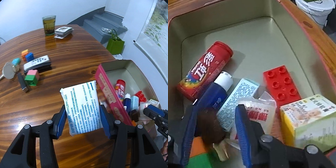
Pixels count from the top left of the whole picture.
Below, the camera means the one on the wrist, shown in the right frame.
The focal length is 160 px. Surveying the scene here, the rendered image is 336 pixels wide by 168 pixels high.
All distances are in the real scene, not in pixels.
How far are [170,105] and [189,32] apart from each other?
0.493ft

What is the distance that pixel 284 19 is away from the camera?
22.0 centimetres

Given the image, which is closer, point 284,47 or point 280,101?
point 280,101

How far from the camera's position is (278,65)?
0.224m

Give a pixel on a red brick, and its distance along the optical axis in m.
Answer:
(283, 84), 0.185 m

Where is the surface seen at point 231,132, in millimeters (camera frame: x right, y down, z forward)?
(-20, 51, 157)

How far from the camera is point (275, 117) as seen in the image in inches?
6.39

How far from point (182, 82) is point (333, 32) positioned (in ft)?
4.559

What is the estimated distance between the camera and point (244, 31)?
259 millimetres

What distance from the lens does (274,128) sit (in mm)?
158

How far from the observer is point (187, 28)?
0.242 meters

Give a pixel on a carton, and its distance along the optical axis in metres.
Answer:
[311,122], 0.121 metres

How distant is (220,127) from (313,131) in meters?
0.092

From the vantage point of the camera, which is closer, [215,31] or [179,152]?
[179,152]

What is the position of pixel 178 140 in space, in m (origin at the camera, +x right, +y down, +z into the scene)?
(-0.038, 0.031, 0.073)

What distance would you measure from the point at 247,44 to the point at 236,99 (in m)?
0.108

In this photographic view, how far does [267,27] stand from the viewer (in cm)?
26.1

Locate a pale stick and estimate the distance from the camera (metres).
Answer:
[221,151], 0.146 metres

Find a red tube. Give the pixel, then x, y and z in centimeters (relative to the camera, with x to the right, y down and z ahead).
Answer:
[205,68], at (-5.9, -1.9, 19.2)

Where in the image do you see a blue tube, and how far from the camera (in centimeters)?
[218,91], 17.9 centimeters

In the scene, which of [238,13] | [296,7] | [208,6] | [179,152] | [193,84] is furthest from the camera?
[296,7]

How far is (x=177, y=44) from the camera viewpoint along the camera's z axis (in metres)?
0.229
